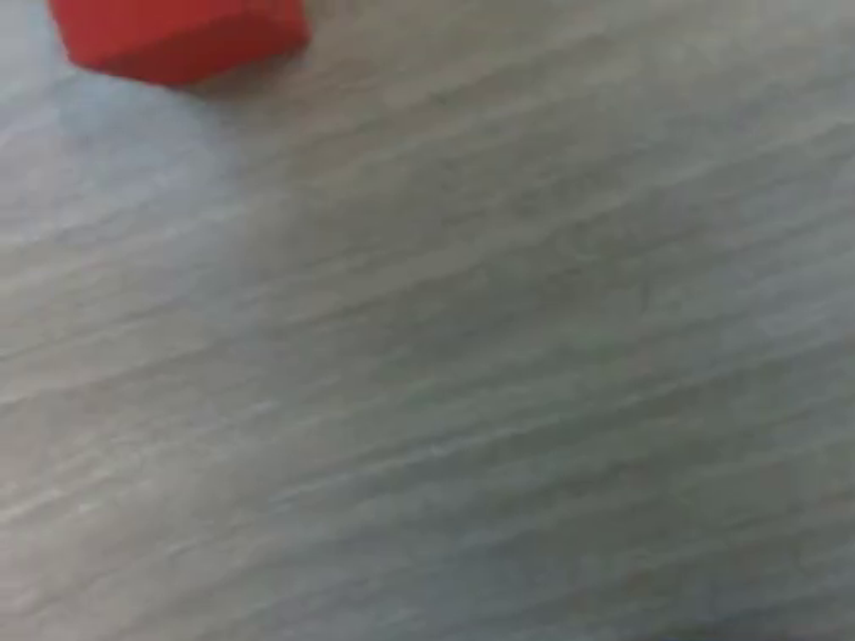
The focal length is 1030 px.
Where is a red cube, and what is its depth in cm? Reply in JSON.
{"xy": [178, 34], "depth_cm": 13.2}
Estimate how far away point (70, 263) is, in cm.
16.6
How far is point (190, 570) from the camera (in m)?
0.176
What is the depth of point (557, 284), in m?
0.161
